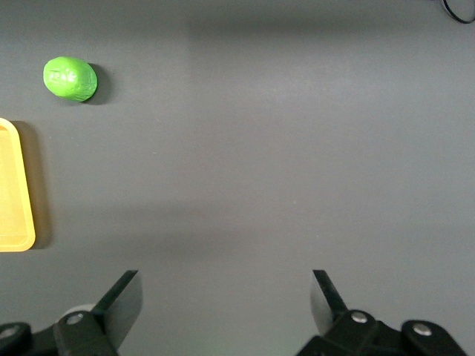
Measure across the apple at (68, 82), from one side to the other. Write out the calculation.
True span ≈ 7.2 cm
Edges: (65, 98), (75, 58)
Span in pixels = √((75 − 65)² + (98 − 58)²) = 41 px
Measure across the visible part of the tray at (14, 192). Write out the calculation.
True span ≈ 24.0 cm
Edges: (18, 131), (18, 251)
Span in pixels = 251 − 131 = 120 px
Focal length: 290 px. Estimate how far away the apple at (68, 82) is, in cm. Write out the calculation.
Distance from the camera = focal length × true span / span in pixels = 290 × 7.2 / 41 = 50.9 cm
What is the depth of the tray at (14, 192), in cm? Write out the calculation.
Distance from the camera = focal length × true span / span in pixels = 290 × 24.0 / 120 = 58.0 cm
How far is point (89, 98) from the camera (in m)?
0.538
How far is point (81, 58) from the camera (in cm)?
52.5
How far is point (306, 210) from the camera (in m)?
0.573
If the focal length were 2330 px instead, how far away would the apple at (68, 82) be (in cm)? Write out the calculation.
Distance from the camera = focal length × true span / span in pixels = 2330 × 7.2 / 41 = 409.2 cm
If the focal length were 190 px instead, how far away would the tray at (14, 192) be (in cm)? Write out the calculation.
Distance from the camera = focal length × true span / span in pixels = 190 × 24.0 / 120 = 38.0 cm
